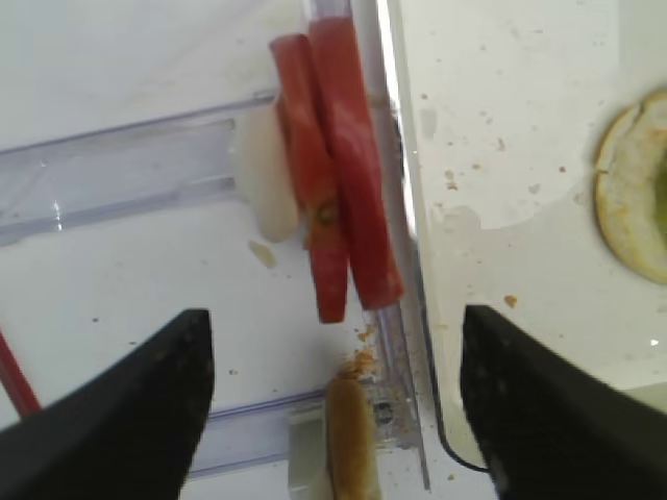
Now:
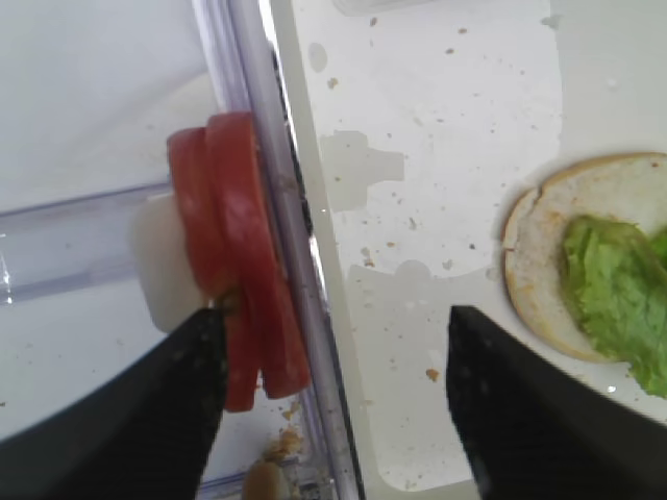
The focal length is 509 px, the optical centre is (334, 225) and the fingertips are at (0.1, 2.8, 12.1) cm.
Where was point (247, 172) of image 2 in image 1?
[354, 76]
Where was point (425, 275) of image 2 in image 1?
[510, 199]
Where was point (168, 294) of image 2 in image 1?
[270, 203]
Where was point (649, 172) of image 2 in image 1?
out of view
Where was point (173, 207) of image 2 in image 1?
[274, 116]
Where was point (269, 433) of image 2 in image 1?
[345, 354]
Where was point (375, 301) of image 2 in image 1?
[456, 226]
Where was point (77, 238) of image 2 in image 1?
[166, 158]
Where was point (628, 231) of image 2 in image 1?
out of view
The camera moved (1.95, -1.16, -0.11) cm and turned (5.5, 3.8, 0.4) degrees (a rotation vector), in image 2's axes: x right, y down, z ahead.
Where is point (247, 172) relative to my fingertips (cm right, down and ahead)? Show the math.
In image 1: (354, 76)
Lens distortion: small
With the camera's turn undone = (354, 76) rotated by (-5.5, -3.8, -0.4) degrees = (319, 128)
Parallax in x = 319 − 247 = 72 px
Pixels from centre = 319 − 334 = -15 px
Depth = (focal length × move right − pixels from centre × move ahead) ÷ parallax = (509 × 1.95 − (-15) × (-0.11)) ÷ 72 = (992.55 − 1.65) ÷ 72 = 990.9 ÷ 72 = 13.8 cm
Right of the camera = (x − centre x) × depth ÷ focal length = (247 − 334) × 13.8 ÷ 509 = -2.4 cm
Down from the camera = (y − centre y) × depth ÷ focal length = (172 − 225) × 13.8 ÷ 509 = -1.4 cm
From the fingertips = (right, down, depth) − fingertips = (-2.4, -1.4, 13.8) − (0.1, 2.8, 12.1) = (-2.5, -4.2, 1.7) cm
Between the fingers? no
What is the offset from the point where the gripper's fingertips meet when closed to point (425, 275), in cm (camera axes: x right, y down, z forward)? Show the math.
In image 1: (510, 199)
Lens distortion: small
With the camera's turn undone = (510, 199) rotated by (-5.5, -3.8, -0.4) degrees = (473, 247)
Parallax in x = 473 − 425 = 48 px
Pixels from centre = 473 − 334 = 139 px
Depth = (focal length × move right − pixels from centre × move ahead) ÷ parallax = (509 × 1.95 − 139 × (-0.11)) ÷ 48 = (992.55 − (-15.29)) ÷ 48 = 1007.84 ÷ 48 = 21.0 cm
Right of the camera = (x − centre x) × depth ÷ focal length = (425 − 334) × 21.0 ÷ 509 = 3.8 cm
Down from the camera = (y − centre y) × depth ÷ focal length = (275 − 225) × 21.0 ÷ 509 = 2.1 cm
From the fingertips = (right, down, depth) − fingertips = (3.8, 2.1, 21.0) − (0.1, 2.8, 12.1) = (3.7, -0.7, 8.9) cm
Between the fingers? no
